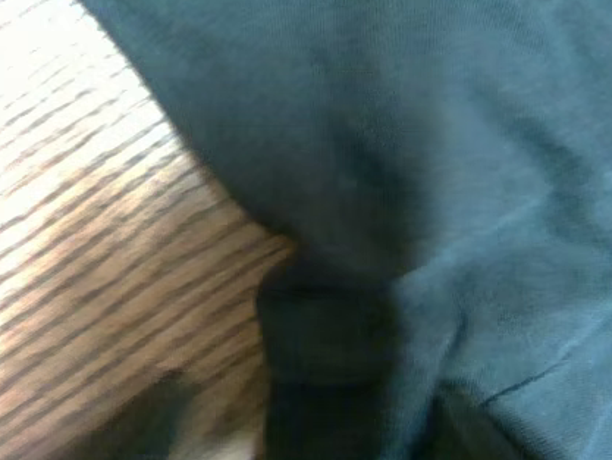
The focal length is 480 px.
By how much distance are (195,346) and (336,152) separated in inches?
1.95

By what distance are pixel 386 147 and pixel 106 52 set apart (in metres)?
0.06

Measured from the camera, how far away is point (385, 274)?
0.10 meters

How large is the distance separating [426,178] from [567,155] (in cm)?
3.1

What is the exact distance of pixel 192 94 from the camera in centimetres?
9.3

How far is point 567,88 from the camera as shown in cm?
9.8

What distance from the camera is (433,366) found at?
9.6cm

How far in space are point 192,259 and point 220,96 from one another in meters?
0.03

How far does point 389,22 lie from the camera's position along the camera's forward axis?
0.312 feet

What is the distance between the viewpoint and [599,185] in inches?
3.93

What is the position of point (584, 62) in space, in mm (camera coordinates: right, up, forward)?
(59, 36, 100)

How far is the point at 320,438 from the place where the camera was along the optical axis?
9.6 cm

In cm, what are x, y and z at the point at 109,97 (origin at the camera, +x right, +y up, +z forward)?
(-3.9, 2.6, 9.5)

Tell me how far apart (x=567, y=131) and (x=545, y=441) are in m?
0.07

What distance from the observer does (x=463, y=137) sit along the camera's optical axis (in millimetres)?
96

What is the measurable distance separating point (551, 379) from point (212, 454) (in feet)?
0.24

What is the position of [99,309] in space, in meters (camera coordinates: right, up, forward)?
(-0.042, -0.016, 0.098)

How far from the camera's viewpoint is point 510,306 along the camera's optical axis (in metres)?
0.10
